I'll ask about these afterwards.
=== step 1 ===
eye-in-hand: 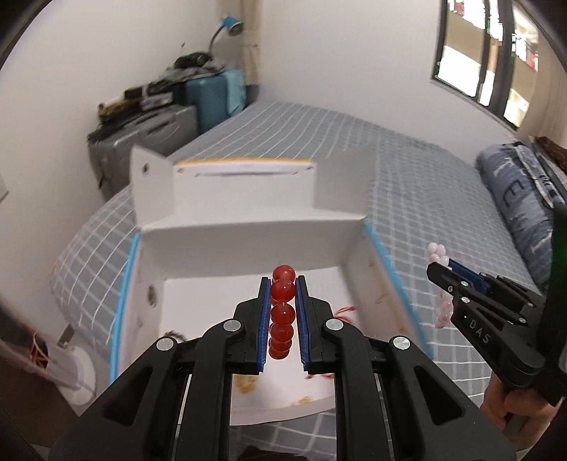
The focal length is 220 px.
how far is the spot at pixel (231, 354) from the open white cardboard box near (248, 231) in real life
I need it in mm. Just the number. 235
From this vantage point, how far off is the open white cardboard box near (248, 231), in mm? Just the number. 293
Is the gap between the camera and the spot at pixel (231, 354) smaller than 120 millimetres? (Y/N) Y.
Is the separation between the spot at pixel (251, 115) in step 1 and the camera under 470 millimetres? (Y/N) N.
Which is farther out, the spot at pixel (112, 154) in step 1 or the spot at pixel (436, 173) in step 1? spot at pixel (436, 173) in step 1
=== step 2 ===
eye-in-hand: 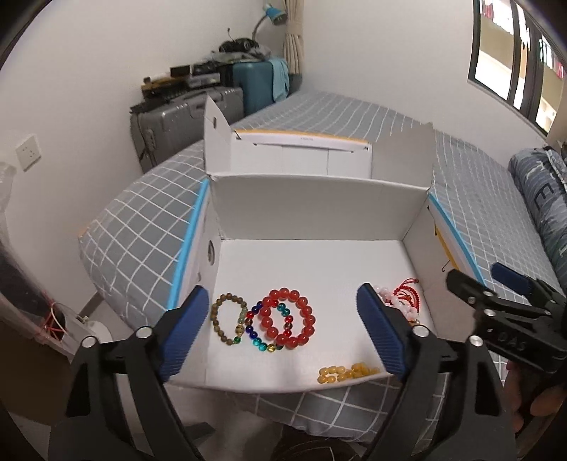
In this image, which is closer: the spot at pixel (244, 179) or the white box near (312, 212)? spot at pixel (244, 179)
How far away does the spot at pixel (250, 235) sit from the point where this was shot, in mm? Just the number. 341
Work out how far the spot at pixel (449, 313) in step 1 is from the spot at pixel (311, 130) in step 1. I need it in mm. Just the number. 949
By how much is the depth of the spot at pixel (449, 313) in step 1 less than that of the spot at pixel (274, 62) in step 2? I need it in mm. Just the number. 735
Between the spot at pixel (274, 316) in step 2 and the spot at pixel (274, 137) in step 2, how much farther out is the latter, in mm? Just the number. 204
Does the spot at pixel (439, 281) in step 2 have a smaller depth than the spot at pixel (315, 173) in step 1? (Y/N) Y.
